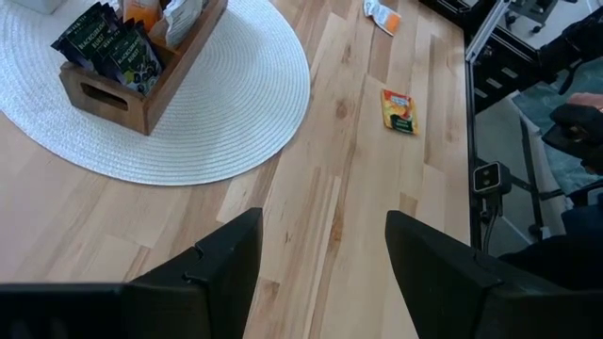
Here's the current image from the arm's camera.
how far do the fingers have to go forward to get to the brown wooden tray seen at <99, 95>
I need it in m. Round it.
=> 0.20 metres
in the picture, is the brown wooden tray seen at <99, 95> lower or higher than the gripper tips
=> higher
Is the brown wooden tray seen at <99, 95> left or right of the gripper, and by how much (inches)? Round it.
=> left: 8 inches
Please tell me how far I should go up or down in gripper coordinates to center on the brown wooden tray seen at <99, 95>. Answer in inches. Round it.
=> up: 1 inch
